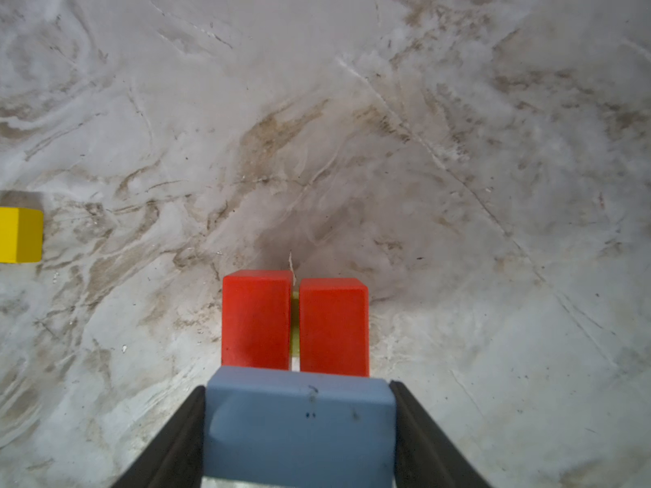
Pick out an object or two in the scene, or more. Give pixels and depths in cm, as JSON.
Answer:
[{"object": "light blue block", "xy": [298, 426], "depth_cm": 8.5}]

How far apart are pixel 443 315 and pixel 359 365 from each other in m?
0.074

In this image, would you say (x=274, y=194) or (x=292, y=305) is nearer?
(x=292, y=305)

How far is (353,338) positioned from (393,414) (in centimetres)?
3.2

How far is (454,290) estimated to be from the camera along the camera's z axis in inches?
6.53

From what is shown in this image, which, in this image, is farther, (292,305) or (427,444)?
(292,305)

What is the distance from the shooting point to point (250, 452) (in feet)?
0.278

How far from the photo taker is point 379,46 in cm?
16.3

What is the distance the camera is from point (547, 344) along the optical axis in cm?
16.9

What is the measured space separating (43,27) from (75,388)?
0.209 meters

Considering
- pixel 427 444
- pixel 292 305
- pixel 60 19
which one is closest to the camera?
pixel 427 444

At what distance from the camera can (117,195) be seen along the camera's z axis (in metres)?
0.154

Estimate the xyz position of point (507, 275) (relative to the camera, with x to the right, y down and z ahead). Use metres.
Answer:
(0.103, 0.017, 0.168)

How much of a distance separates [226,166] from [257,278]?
0.078 metres

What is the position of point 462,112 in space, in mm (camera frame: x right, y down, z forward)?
(78, -71, 166)

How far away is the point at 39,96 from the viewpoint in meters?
0.151

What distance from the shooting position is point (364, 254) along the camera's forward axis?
16.3 cm

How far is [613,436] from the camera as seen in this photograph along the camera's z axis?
171mm
